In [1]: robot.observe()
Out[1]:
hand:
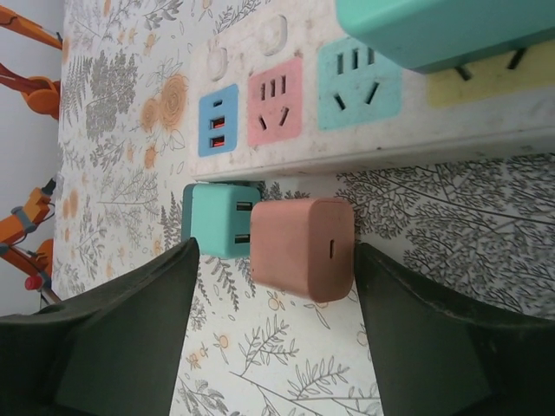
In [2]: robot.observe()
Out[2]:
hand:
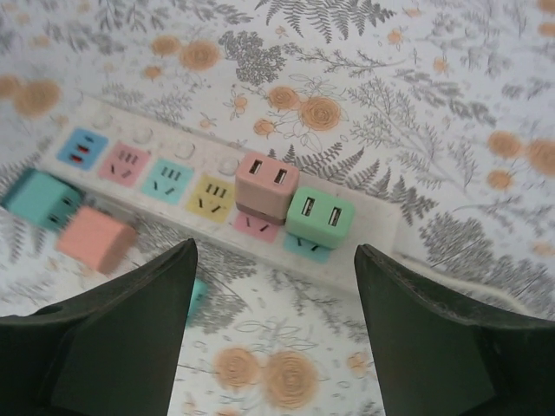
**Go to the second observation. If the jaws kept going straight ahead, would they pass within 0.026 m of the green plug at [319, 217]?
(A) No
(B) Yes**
(A)

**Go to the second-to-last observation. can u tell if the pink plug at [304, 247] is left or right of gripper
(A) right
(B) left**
(A)

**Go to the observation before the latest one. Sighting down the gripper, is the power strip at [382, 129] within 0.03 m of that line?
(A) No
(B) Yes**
(A)

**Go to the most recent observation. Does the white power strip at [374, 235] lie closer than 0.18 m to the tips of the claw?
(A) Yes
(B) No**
(A)

